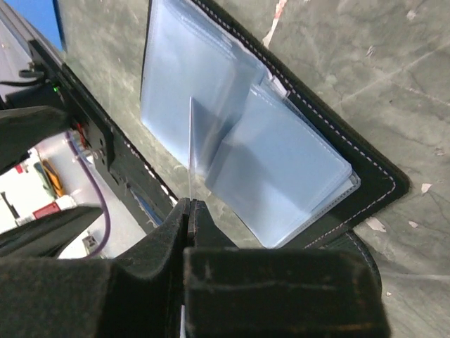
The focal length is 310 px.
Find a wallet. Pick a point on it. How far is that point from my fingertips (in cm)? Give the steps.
Where the fingertips would meet: at (193, 206), depth ≈ 14.9 cm
Wallet: at (299, 176), depth ≈ 13.8 cm
Ahead = object depth - fingertip depth = 13.8 - 14.9 = -1.1 cm
Right of the fingertips ≈ 4.9 cm
Down from the fingertips ≈ -1.5 cm
Total distance = sqrt(ahead^2 + right^2 + down^2) = sqrt((-1.1)^2 + 4.9^2 + (-1.5)^2) = 5.2 cm
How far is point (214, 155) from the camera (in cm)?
18.3
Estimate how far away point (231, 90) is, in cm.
14.6
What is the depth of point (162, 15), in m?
0.155
